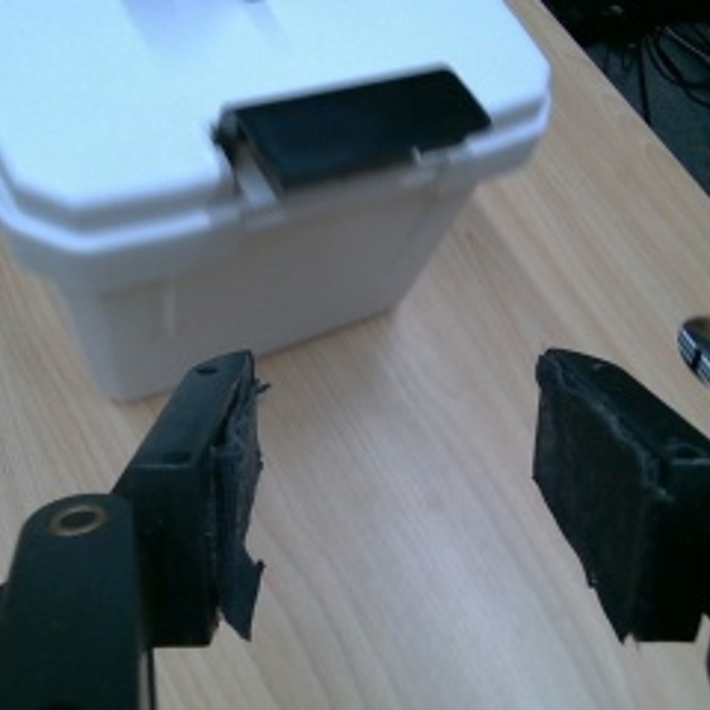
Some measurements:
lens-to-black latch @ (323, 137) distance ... 174 millimeters
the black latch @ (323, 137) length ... 77 millimeters
